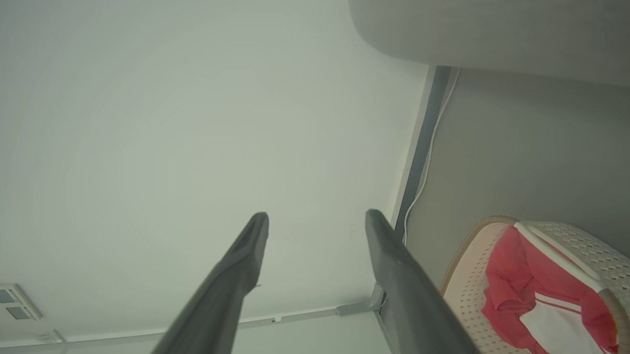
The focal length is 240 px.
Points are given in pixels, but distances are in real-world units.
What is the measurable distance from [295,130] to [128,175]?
1.453ft

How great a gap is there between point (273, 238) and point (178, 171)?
0.35 m

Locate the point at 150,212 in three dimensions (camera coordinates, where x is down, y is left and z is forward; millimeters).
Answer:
(51, 454, 676)

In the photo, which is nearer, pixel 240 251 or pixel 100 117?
pixel 240 251

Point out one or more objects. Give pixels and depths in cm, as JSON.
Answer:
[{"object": "basket", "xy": [467, 285], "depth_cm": 48.5}]

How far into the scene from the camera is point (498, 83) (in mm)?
508

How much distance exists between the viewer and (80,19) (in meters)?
0.45

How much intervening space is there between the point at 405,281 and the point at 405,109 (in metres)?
0.71

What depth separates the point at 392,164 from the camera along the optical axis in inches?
30.17

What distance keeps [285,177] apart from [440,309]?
663mm

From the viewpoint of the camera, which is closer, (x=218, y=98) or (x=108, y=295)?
(x=218, y=98)

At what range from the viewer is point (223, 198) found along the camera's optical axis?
701 millimetres

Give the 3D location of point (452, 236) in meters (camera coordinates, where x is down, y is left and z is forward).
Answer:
(0.117, -0.389, 0.670)

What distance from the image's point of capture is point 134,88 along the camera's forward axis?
524mm

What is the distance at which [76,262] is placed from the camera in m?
0.70

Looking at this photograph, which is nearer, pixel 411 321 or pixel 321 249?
pixel 411 321

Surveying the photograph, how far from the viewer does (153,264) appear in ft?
2.51

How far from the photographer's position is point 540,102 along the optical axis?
1.401 ft
